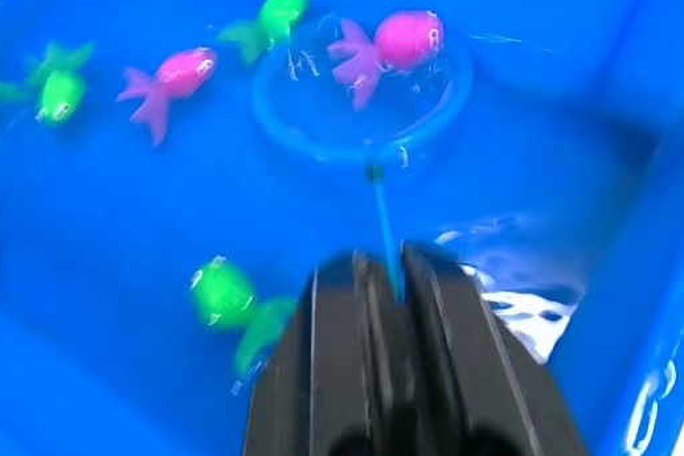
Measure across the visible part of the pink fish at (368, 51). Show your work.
Real size ≈ 3.7 cm
Edge pixels: (334, 77), (423, 12)
Apparent size = √((423 − 334)² + (77 − 12)²) = 110 px
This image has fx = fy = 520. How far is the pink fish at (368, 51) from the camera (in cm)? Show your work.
Depth = focal length × real size ÷ apparent size = 520 × 3.7 ÷ 110 = 17.5 cm
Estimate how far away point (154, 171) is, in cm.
19.4
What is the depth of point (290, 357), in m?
0.064
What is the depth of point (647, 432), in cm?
8.3
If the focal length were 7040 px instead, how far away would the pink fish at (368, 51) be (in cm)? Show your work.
Depth = focal length × real size ÷ apparent size = 7040 × 3.7 ÷ 110 = 236.8 cm
